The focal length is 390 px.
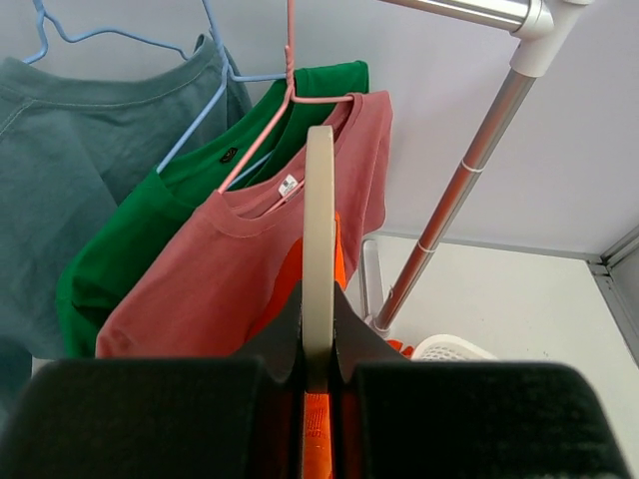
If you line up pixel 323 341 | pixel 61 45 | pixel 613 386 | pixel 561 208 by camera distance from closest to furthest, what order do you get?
1. pixel 323 341
2. pixel 61 45
3. pixel 613 386
4. pixel 561 208

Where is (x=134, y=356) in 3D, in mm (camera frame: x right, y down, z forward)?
(-148, 89, 304)

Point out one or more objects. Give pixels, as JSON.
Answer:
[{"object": "hanger", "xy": [319, 220]}]

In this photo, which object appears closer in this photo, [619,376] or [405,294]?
[405,294]

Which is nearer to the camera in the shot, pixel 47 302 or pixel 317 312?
pixel 317 312

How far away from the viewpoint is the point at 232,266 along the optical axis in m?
0.364

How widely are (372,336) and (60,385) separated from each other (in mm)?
69

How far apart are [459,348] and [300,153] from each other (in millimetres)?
370

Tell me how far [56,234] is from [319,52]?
38.4 cm

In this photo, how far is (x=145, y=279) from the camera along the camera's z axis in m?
0.288

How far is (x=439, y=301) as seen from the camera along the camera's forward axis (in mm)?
722

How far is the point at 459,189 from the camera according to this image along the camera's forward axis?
1.222ft

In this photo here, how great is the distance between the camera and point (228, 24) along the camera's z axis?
0.494 m

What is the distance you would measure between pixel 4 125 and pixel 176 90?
176mm

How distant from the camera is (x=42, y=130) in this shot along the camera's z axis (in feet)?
1.010

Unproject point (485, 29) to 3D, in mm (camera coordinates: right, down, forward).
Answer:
(211, -276, 500)

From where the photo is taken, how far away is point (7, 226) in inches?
12.44

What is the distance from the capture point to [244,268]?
15.19 inches
